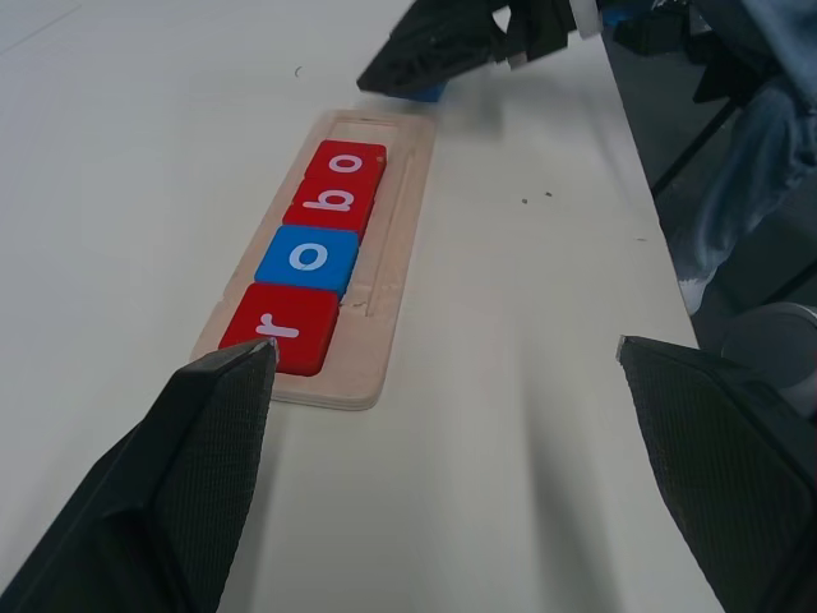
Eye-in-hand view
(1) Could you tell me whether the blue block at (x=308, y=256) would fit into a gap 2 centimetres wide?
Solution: No
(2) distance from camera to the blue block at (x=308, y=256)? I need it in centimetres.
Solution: The blue block at (x=308, y=256) sits about 20.5 centimetres away.
